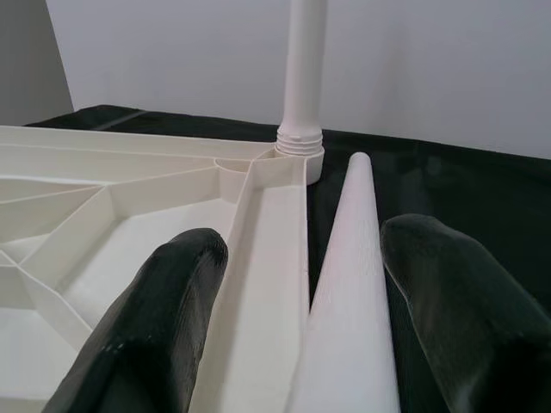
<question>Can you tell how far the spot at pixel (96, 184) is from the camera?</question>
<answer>33.0 centimeters</answer>
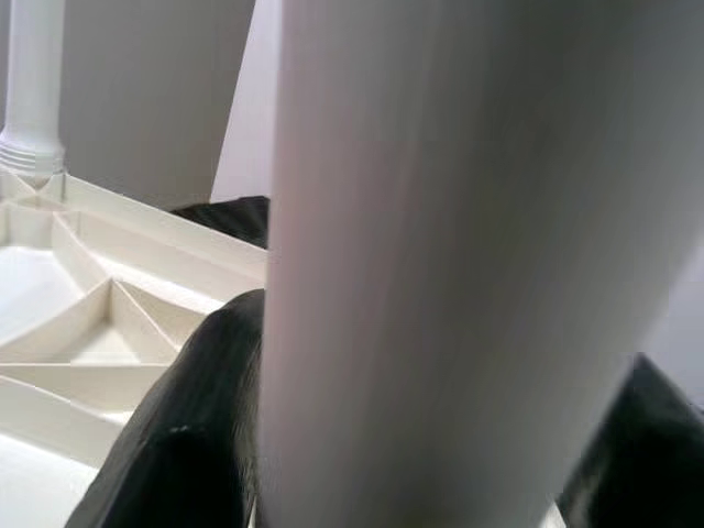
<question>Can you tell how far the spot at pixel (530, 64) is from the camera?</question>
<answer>4.1 centimeters</answer>
